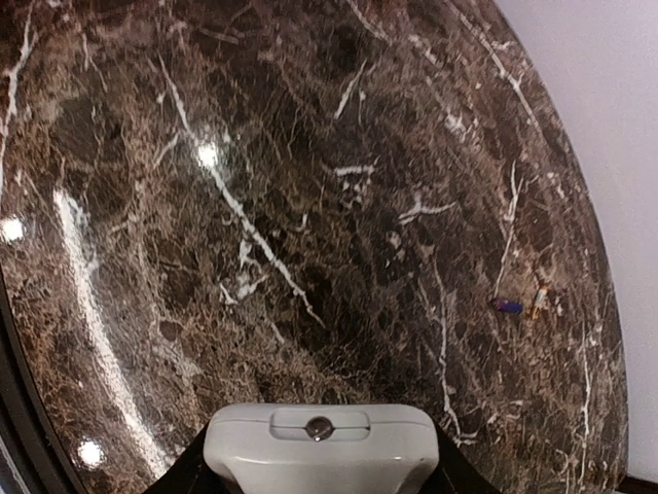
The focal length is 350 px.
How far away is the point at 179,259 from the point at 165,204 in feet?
0.148

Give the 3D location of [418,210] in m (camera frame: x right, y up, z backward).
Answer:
(0.093, 0.035, -0.320)

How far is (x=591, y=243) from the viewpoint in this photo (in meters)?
0.409

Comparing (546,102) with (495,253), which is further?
(546,102)

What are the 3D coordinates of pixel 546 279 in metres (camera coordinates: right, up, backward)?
(0.274, -0.038, -0.364)

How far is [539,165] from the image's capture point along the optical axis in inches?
15.35

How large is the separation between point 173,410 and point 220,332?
0.238 ft

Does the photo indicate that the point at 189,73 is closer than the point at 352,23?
Yes

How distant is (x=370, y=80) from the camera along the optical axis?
1.075ft

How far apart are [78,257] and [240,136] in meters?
0.164

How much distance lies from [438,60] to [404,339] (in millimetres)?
318

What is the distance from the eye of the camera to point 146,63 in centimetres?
26.3

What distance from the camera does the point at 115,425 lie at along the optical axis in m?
0.216

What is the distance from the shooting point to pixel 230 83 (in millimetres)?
284

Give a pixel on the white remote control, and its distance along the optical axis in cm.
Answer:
(321,443), 6.4 cm

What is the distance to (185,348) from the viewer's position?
0.243m

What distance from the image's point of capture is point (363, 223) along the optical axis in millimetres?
301

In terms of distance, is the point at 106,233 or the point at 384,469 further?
the point at 106,233
